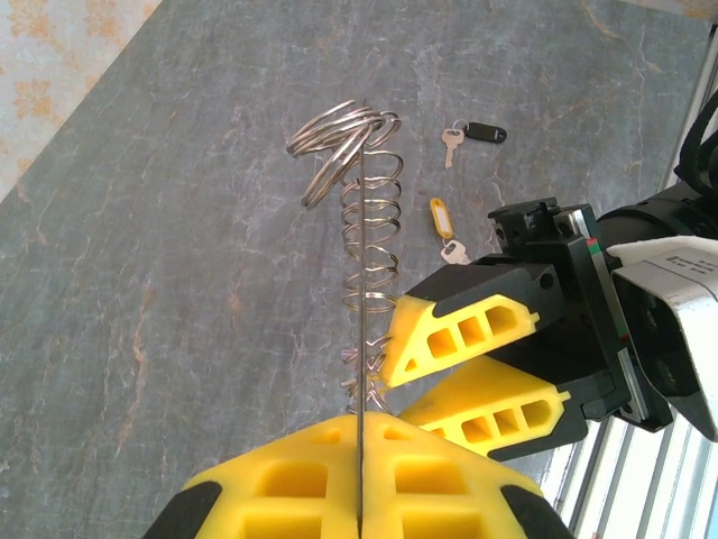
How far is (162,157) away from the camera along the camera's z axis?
54.7 centimetres

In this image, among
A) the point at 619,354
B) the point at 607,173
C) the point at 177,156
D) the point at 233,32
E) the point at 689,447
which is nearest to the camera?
the point at 619,354

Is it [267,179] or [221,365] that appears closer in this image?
[221,365]

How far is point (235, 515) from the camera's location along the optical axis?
0.188 ft

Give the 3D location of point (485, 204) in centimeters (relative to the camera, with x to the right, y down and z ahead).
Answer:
(14.5, -7.2, 48.5)

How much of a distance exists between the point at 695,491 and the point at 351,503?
1.508 ft

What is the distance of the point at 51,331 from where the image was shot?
0.48m

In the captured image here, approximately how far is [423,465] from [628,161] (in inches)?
20.95

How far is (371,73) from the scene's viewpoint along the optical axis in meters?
0.56

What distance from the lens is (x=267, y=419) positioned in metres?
0.43

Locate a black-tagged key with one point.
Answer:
[485, 133]

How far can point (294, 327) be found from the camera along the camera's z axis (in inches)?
18.06

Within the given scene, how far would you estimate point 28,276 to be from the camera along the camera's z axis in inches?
20.01

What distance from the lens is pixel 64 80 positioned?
572 millimetres

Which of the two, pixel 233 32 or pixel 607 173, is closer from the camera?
pixel 607 173

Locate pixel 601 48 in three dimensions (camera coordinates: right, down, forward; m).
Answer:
(0.307, -0.274, 0.541)

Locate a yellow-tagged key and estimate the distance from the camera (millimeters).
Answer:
[441, 213], 476 millimeters

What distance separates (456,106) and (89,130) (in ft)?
1.55

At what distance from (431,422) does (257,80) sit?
52.8 centimetres
